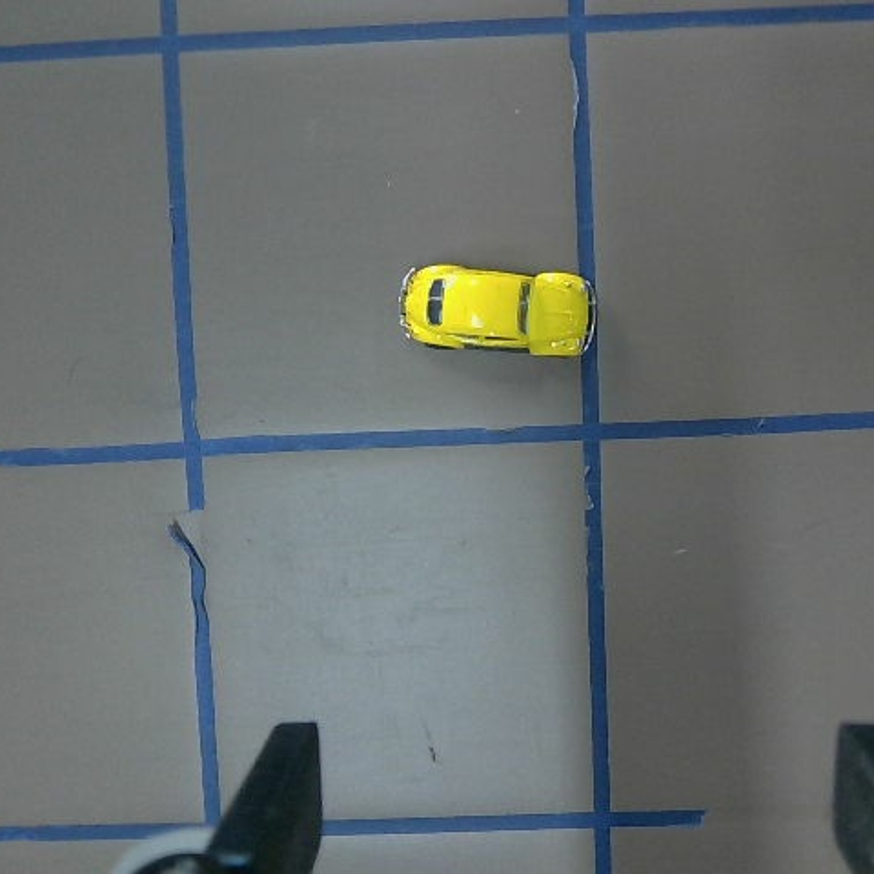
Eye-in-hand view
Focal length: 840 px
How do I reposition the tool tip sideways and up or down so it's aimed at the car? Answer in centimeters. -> 1.8 cm to the left, 9.6 cm up
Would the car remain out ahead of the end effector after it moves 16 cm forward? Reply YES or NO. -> YES
